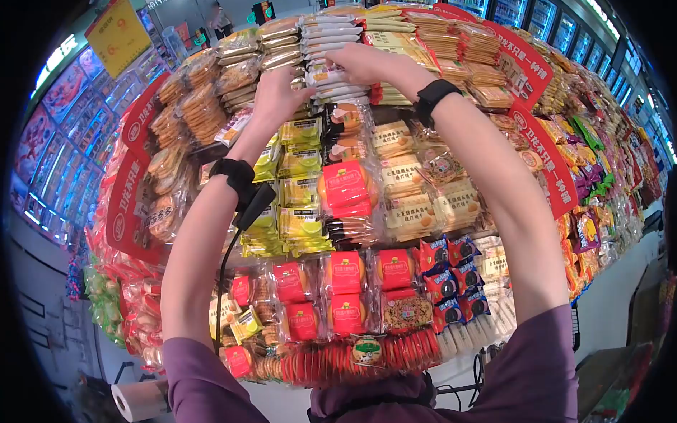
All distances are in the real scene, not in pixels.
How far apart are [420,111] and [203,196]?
25.2cm

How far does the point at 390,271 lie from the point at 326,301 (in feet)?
0.410

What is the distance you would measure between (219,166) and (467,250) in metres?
0.420

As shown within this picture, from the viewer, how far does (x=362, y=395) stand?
332 millimetres

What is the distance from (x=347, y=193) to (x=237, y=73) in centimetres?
33.3

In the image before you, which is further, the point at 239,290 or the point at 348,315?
the point at 239,290

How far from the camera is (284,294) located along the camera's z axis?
37.0cm

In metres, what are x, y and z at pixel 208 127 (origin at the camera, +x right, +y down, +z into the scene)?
(-0.269, -0.173, 0.375)

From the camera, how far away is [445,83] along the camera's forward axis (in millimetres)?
194

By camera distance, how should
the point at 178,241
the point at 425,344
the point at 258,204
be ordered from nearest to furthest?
the point at 178,241 < the point at 258,204 < the point at 425,344

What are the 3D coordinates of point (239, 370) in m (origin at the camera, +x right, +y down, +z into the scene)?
(-0.207, 0.322, 0.334)

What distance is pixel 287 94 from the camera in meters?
0.271

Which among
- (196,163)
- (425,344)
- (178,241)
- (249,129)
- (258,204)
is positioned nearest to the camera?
(178,241)

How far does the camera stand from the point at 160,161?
32.2 centimetres

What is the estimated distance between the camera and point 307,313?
360 mm

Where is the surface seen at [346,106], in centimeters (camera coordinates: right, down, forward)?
(1.4, -19.1, 36.9)

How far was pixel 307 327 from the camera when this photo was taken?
34.7 centimetres

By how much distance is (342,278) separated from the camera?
37.6 centimetres

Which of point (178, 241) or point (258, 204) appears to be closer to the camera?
point (178, 241)

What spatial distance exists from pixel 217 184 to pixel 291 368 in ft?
1.121

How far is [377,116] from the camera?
0.424 meters

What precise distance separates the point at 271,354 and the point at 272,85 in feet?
1.605

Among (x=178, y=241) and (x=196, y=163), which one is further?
(x=196, y=163)
